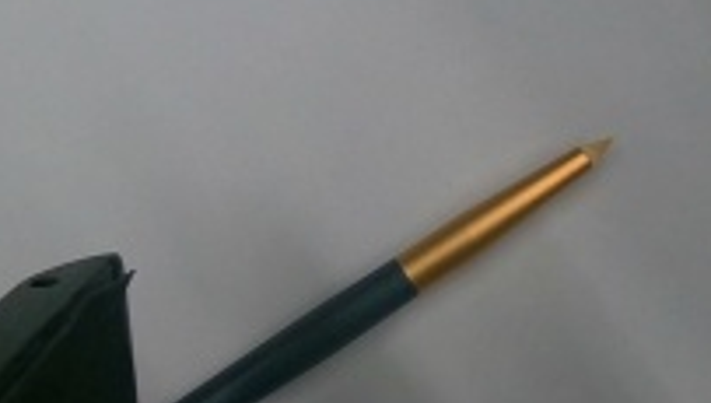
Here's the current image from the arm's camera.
| range to the slim pen near x=404, y=282 | 12.6 cm |
| lens-to-pixel x=380, y=296 distance | 12.6 cm |
| depth reading for pixel x=22, y=194 | 13.8 cm |
| sensor-to-pixel x=530, y=124 distance | 13.2 cm |
| range the slim pen near x=404, y=282 to pixel x=22, y=194 | 7.1 cm |
| depth reading for pixel x=148, y=278 | 13.5 cm |
